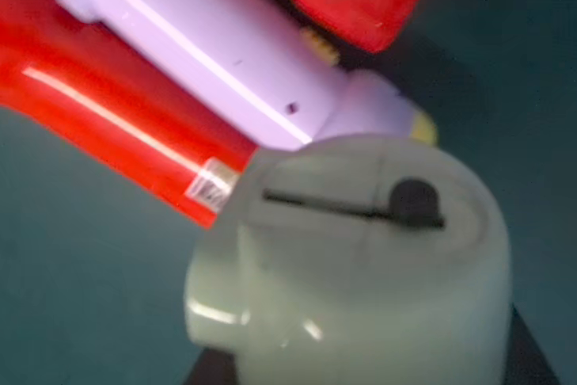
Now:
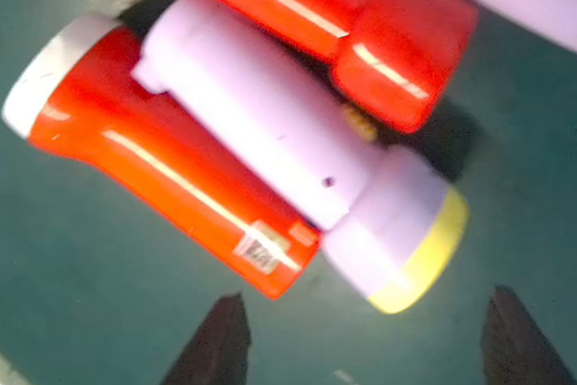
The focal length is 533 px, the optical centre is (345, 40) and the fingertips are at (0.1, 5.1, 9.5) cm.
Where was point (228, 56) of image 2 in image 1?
out of view
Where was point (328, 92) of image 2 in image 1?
[287, 14]
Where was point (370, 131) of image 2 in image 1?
[333, 55]
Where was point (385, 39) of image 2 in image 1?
out of view
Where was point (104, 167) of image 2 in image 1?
[27, 110]
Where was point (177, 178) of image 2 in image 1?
[115, 119]
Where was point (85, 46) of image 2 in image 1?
out of view
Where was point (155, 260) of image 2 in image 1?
[88, 217]
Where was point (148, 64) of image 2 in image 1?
out of view
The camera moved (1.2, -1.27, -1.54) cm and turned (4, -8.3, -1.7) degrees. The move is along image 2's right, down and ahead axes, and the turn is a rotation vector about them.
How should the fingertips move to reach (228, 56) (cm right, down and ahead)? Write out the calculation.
Same point in image 1: out of view, so can't triangulate
Depth by eye ~ 18.5 cm
Right of the camera = (x - centre x) * depth / focal length = (228 - 345) * 18.5 / 533 = -4.1 cm
Down from the camera = (y - centre y) * depth / focal length = (56 - 40) * 18.5 / 533 = 0.6 cm
From the fingertips = (right, down, depth) - fingertips = (-4.1, 0.6, 18.5) - (0.1, 5.1, 9.5) = (-4.2, -4.5, 9.0) cm
Between the fingers? no
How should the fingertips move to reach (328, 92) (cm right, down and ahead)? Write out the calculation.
Same point in image 1: (287, 14)
Lens distortion: small, but non-square pixels can throw off triangulation
Depth by eye ~ 19.2 cm
Right of the camera ~ -0.6 cm
Down from the camera ~ 1.7 cm
From the fingertips = (right, down, depth) - fingertips = (-0.6, 1.7, 19.2) - (0.1, 5.1, 9.5) = (-0.7, -3.4, 9.7) cm
Between the fingers? no
